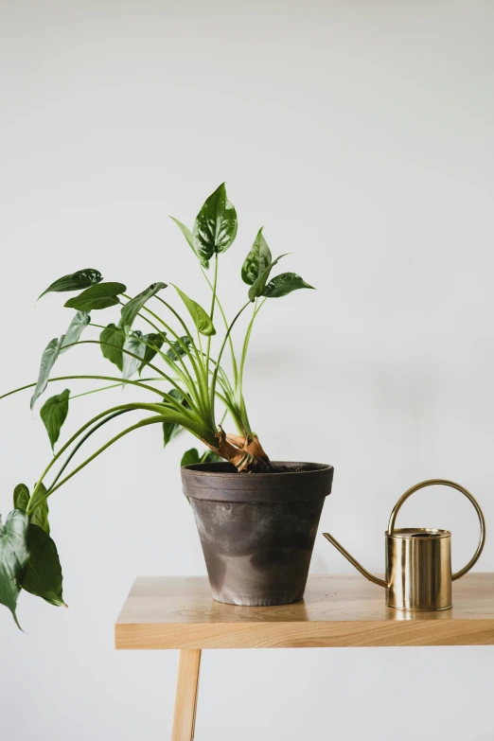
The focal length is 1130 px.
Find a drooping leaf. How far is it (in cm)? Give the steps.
Location: (43, 568)
Edges: (34, 524), (50, 604)
Apparent size = √((50 − 34)² + (604 − 524)²) = 82 px
Actual size ≈ 11.1 cm
Depth = focal length × actual size ÷ apparent size = 1130 × 11.1 ÷ 82 = 153.0 cm
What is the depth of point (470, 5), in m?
2.104
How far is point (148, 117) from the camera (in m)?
2.077
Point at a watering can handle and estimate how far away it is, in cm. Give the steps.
Location: (467, 497)
Edges: (410, 488), (483, 549)
Apparent size = √((483 − 410)² + (549 − 488)²) = 95 px
Actual size ≈ 14.5 cm
Depth = focal length × actual size ÷ apparent size = 1130 × 14.5 ÷ 95 = 172.5 cm
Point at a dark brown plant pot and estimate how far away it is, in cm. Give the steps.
Location: (257, 527)
Edges: (257, 474), (257, 603)
Apparent size = 603 − 474 = 129 px
Actual size ≈ 19.2 cm
Depth = focal length × actual size ÷ apparent size = 1130 × 19.2 ÷ 129 = 168.2 cm
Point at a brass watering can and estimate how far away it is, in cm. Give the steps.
Location: (419, 558)
Edges: (391, 606), (461, 486)
Apparent size = √((461 − 391)² + (606 − 486)²) = 139 px
Actual size ≈ 20.6 cm
Depth = focal length × actual size ÷ apparent size = 1130 × 20.6 ÷ 139 = 167.5 cm
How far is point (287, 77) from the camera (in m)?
2.084
